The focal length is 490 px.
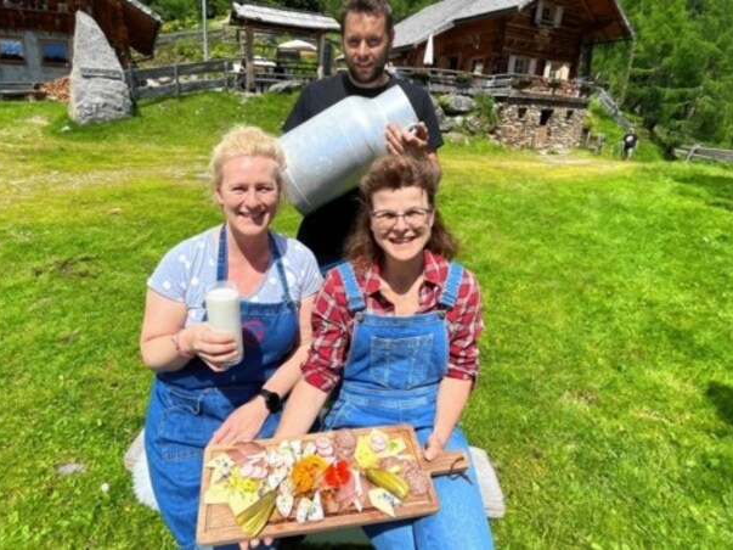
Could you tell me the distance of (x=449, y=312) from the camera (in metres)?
2.44

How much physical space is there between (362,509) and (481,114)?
20.0 m

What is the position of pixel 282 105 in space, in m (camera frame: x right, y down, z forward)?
(-2.98, -5.97, 17.15)

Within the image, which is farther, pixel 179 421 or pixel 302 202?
pixel 302 202

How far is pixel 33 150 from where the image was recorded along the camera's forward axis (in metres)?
11.7

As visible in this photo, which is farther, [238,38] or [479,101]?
[238,38]

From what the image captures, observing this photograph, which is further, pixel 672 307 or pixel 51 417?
pixel 672 307

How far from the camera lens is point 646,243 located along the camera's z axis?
8116mm

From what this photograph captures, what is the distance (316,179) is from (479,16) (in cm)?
2309

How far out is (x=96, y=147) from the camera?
12.5 metres

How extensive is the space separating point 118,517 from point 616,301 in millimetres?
5674

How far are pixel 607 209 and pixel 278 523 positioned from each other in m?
9.59

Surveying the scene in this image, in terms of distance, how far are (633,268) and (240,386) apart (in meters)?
6.45

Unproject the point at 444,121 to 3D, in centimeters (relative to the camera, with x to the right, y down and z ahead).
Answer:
(294, -594, 1935)

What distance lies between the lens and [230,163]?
83.6 inches

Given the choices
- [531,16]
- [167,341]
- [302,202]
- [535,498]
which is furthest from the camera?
[531,16]

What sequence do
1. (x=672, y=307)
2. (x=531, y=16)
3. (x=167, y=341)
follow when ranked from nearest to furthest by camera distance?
(x=167, y=341)
(x=672, y=307)
(x=531, y=16)

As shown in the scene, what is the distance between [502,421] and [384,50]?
2852mm

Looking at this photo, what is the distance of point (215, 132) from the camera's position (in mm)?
15173

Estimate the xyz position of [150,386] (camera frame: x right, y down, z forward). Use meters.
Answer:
(-1.83, 0.94, 4.02)

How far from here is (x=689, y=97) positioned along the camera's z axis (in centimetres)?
3389

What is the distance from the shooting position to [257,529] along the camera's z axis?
5.65 ft

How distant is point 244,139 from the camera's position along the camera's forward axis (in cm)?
216
